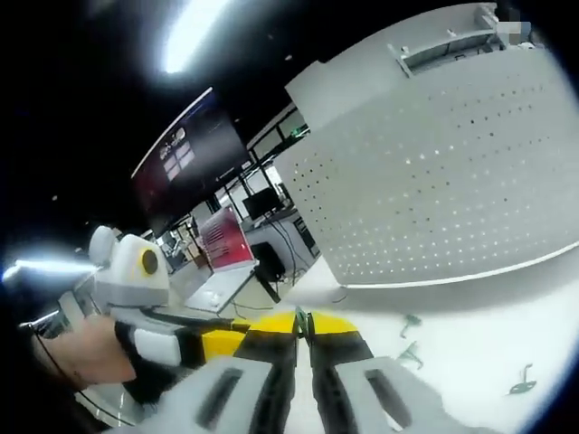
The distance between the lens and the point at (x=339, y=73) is 212.5 centimetres.
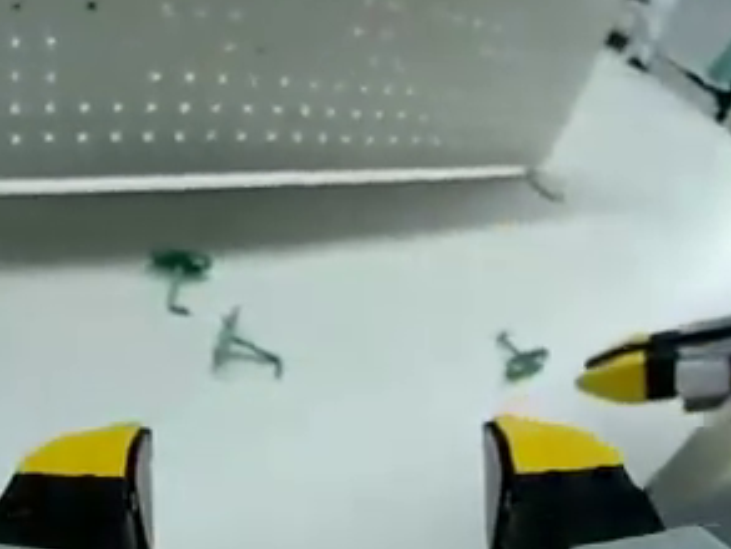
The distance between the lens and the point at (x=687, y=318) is 53.1 centimetres.
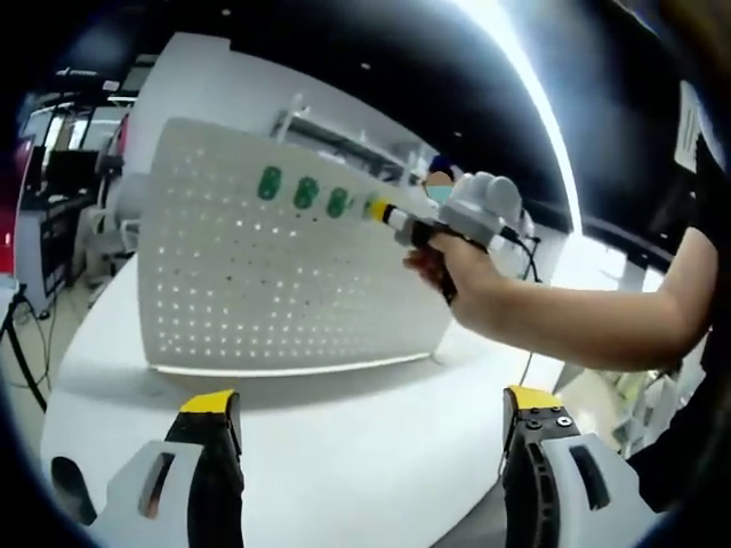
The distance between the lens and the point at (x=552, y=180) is 305.7 centimetres.
